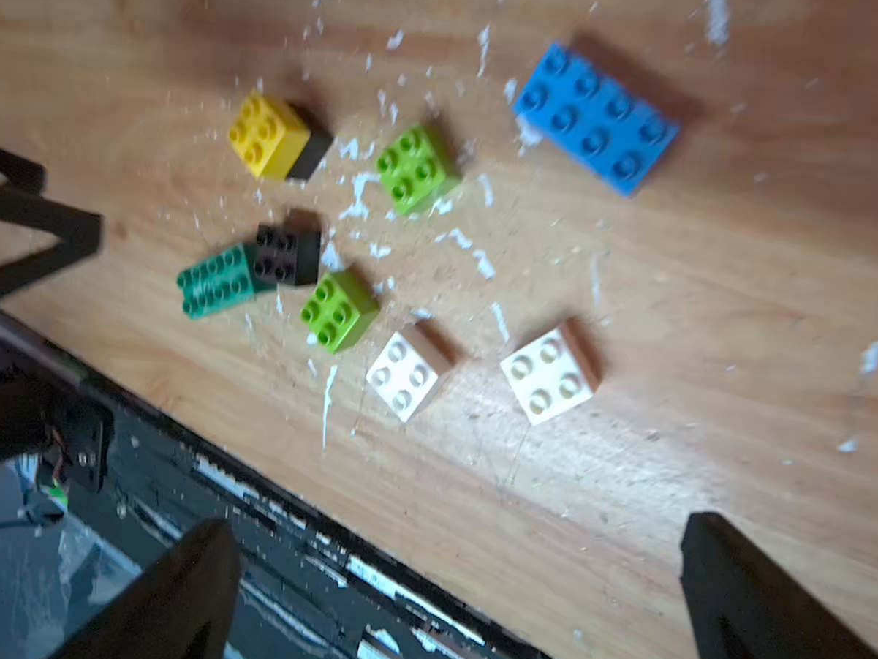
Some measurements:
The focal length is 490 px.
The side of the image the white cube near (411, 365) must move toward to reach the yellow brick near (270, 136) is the left.
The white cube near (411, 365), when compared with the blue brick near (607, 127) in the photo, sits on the left.
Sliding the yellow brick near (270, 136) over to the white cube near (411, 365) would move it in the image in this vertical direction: down.
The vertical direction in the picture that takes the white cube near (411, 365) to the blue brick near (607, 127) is up.
